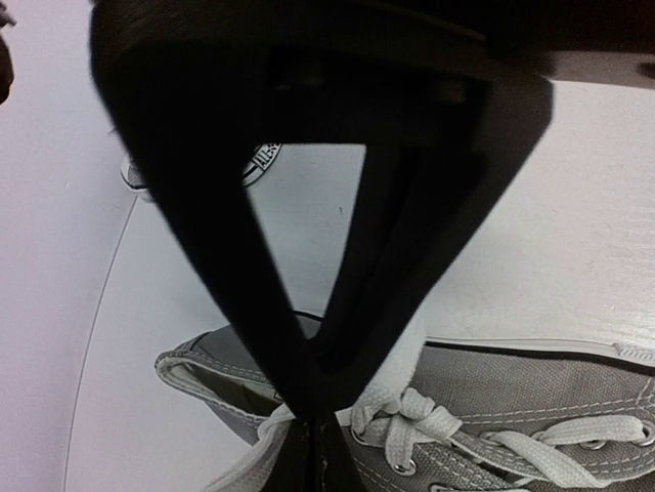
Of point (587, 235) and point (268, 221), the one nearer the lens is point (587, 235).
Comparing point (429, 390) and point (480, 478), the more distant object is point (429, 390).
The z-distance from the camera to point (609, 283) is 4.2 inches.
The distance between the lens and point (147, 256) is 13.3 inches.
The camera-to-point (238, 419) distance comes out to 5.0 inches.
